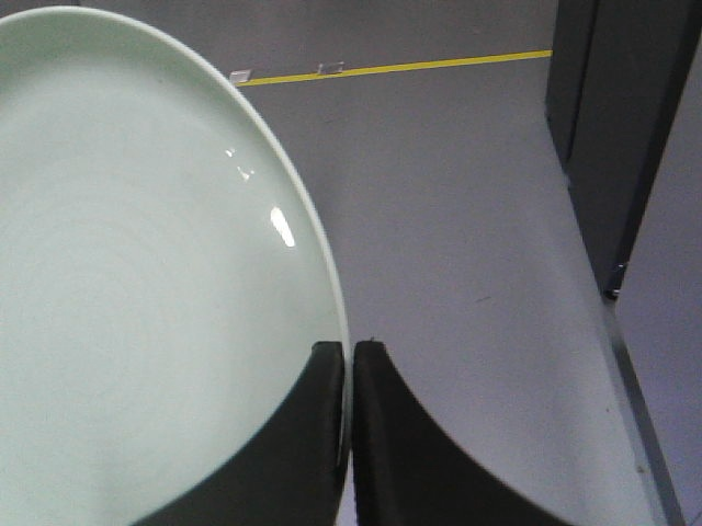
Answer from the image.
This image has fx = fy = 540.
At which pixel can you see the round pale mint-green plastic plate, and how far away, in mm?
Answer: (144, 275), 175 mm
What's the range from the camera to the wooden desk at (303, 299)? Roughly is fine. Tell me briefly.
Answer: I don't see a wooden desk.
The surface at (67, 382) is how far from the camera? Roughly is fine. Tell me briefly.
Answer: About 176 mm.
